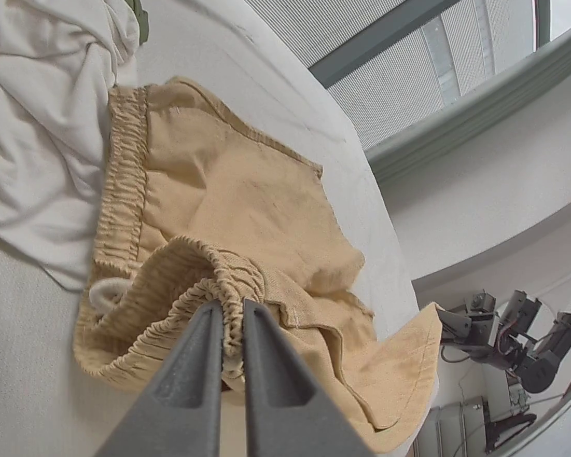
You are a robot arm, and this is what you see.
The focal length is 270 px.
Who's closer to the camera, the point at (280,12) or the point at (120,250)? Pretty sure it's the point at (120,250).
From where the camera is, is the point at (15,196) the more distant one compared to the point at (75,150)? Nope
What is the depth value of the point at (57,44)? 104 mm from the camera.
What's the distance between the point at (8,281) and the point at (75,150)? Around 88 mm.
